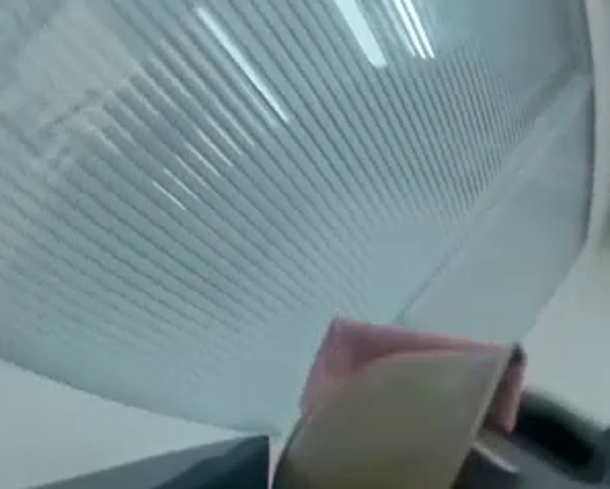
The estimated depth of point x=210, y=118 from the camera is 37.7 cm.
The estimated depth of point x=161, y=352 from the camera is 44.2 cm.
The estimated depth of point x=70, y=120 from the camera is 30.0 cm.
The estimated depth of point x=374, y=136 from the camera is 50.2 cm.
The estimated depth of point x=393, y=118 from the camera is 50.8 cm.
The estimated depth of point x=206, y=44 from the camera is 34.3 cm.
